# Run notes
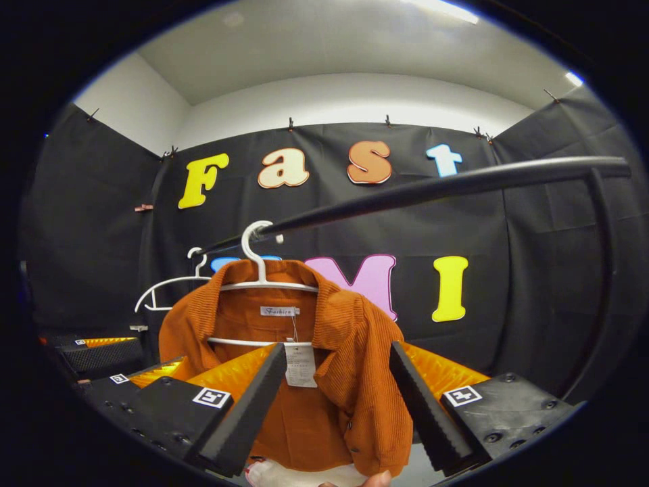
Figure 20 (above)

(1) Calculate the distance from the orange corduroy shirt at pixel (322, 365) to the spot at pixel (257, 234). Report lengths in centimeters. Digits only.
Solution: 21.1
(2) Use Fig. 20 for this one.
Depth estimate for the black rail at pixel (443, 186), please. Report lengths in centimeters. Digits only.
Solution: 12.1
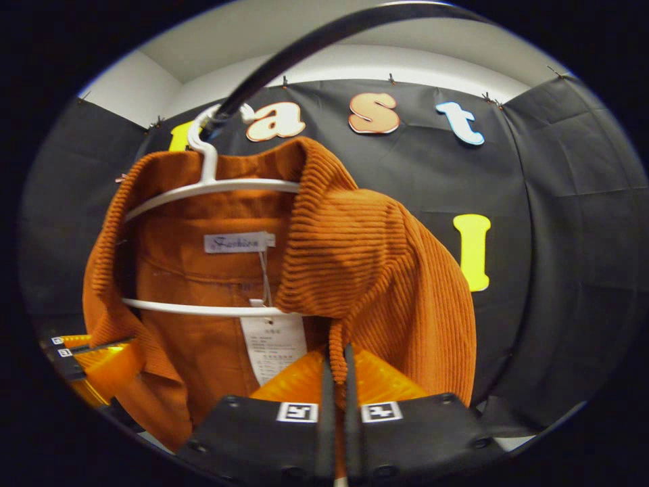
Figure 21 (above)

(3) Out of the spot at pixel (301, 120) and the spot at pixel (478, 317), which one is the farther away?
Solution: spot at pixel (301, 120)
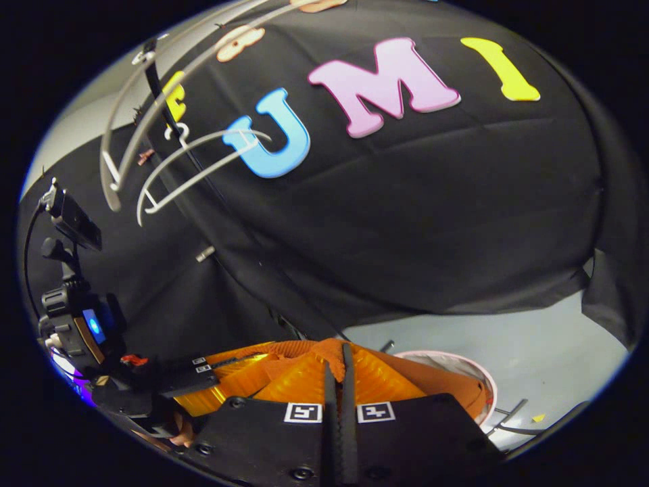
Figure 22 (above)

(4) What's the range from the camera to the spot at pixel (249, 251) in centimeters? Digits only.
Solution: 98.0
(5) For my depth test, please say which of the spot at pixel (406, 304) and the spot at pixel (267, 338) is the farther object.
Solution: spot at pixel (267, 338)
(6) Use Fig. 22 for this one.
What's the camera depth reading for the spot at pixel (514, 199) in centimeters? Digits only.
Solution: 46.3
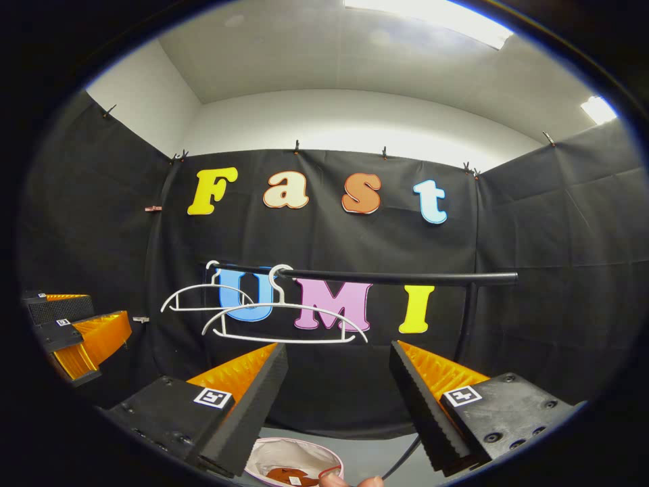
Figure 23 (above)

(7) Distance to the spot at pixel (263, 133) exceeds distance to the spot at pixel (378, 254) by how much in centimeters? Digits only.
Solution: 57.1
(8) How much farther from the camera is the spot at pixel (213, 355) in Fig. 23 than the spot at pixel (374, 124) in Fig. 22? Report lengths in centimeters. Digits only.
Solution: 41.9
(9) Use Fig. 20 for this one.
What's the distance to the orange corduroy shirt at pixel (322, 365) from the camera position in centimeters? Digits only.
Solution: 23.6
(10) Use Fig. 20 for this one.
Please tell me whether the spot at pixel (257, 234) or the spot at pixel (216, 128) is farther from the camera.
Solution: spot at pixel (216, 128)
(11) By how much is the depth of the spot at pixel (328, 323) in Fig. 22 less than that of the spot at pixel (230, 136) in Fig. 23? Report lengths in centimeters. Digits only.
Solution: 30.1
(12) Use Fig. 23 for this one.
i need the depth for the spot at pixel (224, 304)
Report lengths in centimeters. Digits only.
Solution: 93.0
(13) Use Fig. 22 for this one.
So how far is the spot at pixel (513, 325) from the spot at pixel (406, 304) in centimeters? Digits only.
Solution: 64.5
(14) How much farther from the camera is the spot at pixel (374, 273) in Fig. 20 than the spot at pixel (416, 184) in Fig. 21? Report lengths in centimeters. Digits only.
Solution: 13.2
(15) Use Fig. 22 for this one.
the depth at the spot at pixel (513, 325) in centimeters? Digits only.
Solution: 72.7
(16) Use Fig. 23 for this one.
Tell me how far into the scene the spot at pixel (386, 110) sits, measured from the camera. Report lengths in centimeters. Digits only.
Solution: 171.6
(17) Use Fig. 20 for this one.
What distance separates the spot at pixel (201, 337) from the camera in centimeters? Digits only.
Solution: 22.3
